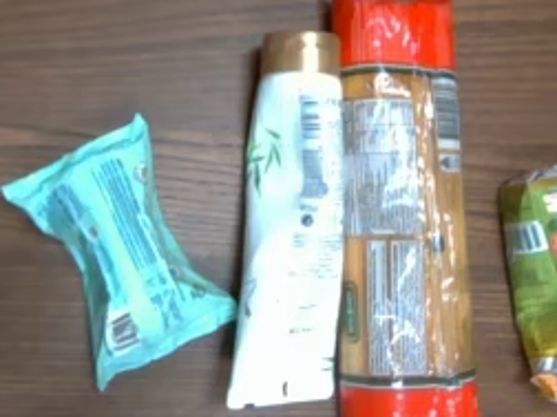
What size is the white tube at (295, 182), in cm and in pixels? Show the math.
Real size ≈ 20.8 cm
Edges: (280, 401), (306, 34)
Apparent size = √((306 − 280)² + (401 − 34)²) = 368 px
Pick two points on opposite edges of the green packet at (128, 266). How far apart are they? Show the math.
Real size ≈ 12.0 cm
Edges: (72, 152), (169, 351)
Apparent size = √((169 − 72)² + (351 − 152)²) = 221 px
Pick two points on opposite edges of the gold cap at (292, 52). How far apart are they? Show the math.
Real size ≈ 4.6 cm
Edges: (261, 52), (339, 52)
Apparent size = 339 − 261 = 78 px
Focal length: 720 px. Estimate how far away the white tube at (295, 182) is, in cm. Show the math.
Depth = focal length × real size ÷ apparent size = 720 × 20.8 ÷ 368 = 40.7 cm
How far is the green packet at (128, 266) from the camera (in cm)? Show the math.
Depth = focal length × real size ÷ apparent size = 720 × 12.0 ÷ 221 = 39.1 cm
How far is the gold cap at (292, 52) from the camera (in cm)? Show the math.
Depth = focal length × real size ÷ apparent size = 720 × 4.6 ÷ 78 = 42.5 cm
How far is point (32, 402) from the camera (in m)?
0.39
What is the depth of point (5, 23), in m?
0.42
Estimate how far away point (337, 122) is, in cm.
41.2
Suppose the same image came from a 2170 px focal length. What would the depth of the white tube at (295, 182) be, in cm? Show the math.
Depth = focal length × real size ÷ apparent size = 2170 × 20.8 ÷ 368 = 122.7 cm
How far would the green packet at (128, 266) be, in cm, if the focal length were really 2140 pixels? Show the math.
Depth = focal length × real size ÷ apparent size = 2140 × 12.0 ÷ 221 = 116.2 cm
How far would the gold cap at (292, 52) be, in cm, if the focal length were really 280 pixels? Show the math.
Depth = focal length × real size ÷ apparent size = 280 × 4.6 ÷ 78 = 16.5 cm
